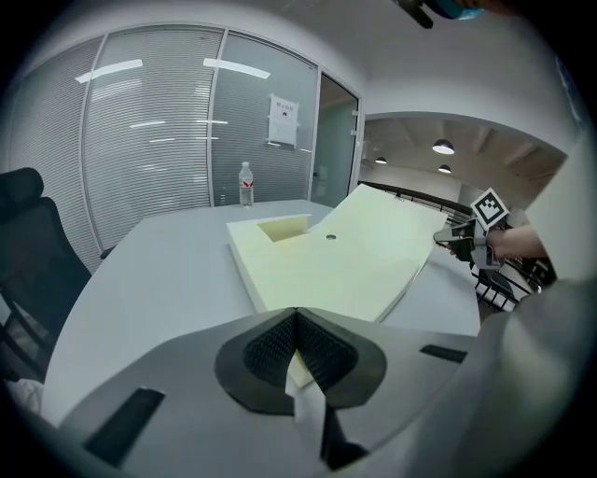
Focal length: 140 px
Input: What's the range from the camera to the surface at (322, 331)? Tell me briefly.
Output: The depth is 7.3 centimeters.
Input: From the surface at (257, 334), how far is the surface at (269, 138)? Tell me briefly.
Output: Somewhere around 149.9 centimeters.
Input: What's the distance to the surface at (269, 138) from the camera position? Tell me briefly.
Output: 114.3 centimeters.
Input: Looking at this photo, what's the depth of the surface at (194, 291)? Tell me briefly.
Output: Depth: 18.7 centimeters.
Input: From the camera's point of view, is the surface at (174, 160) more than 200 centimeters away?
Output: No
